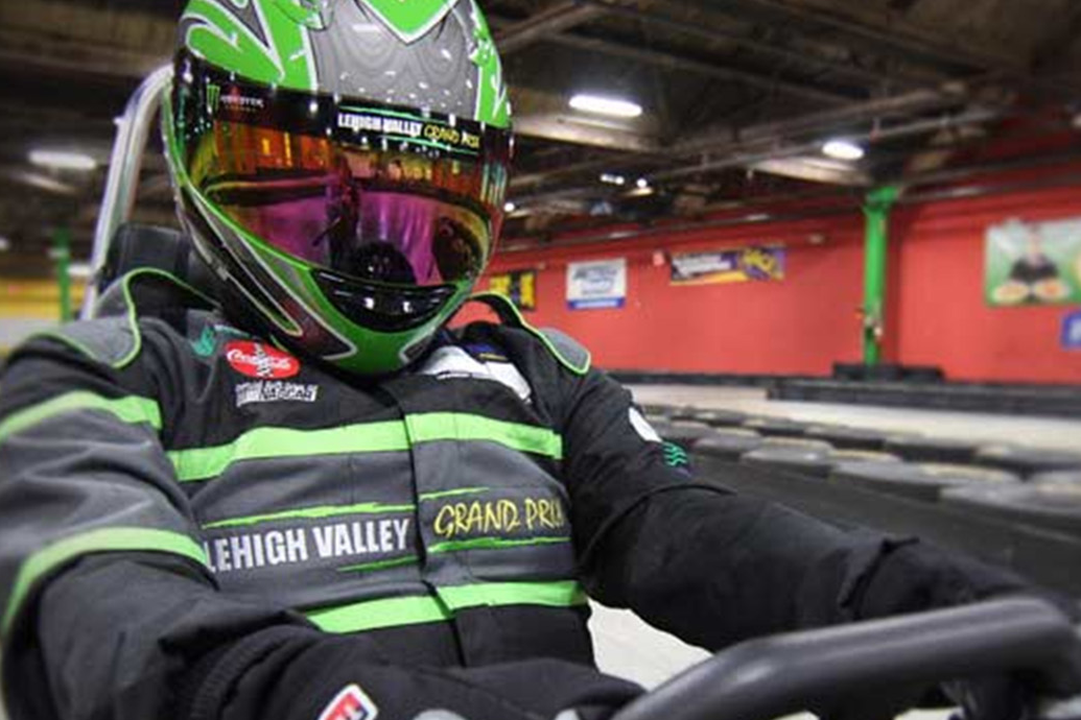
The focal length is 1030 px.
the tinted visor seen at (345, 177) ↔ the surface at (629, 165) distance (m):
0.218
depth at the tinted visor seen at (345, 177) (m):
0.708
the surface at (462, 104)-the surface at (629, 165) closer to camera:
surface at (629, 165)
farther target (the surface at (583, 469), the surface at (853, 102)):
surface at (583, 469)
